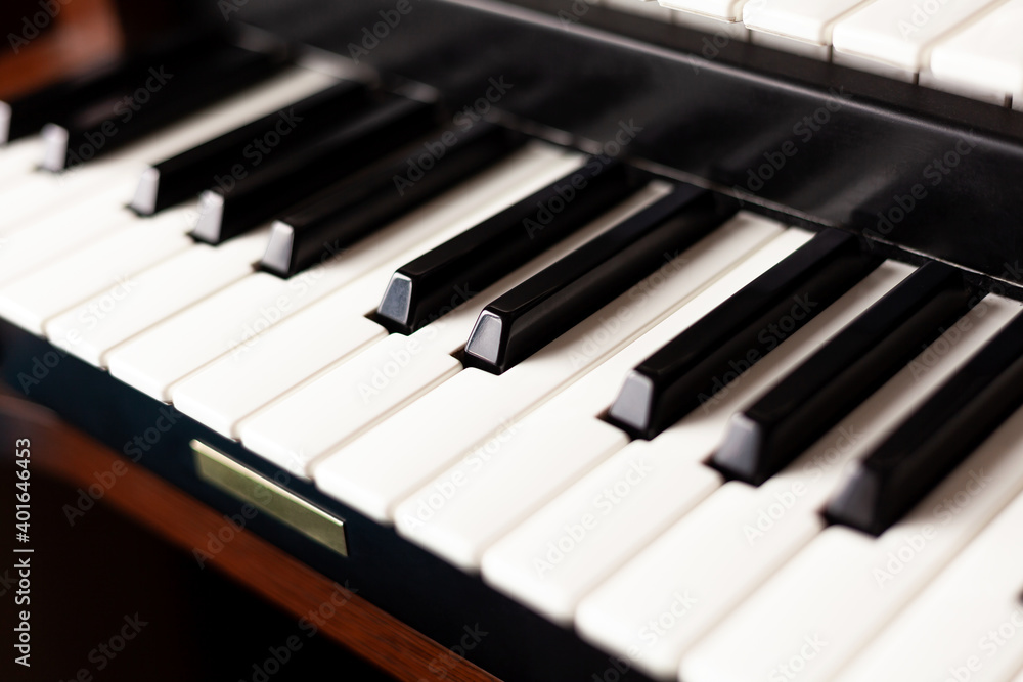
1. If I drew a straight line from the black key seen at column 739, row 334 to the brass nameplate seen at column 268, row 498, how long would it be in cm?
~11.3 centimeters.
